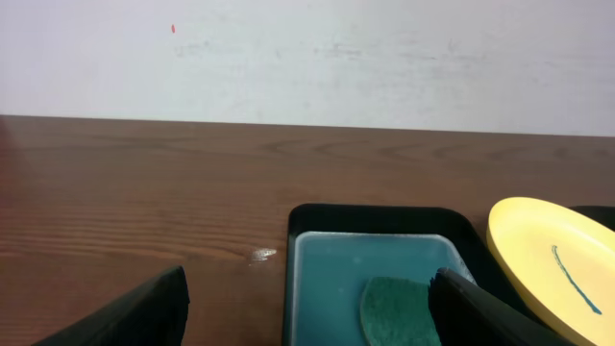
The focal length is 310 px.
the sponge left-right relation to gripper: right
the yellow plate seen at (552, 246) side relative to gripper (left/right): right
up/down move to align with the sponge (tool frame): 13.5 cm down
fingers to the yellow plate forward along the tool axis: 18.4 cm
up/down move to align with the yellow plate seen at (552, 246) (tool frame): 13.6 cm down
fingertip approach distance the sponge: 9.0 cm
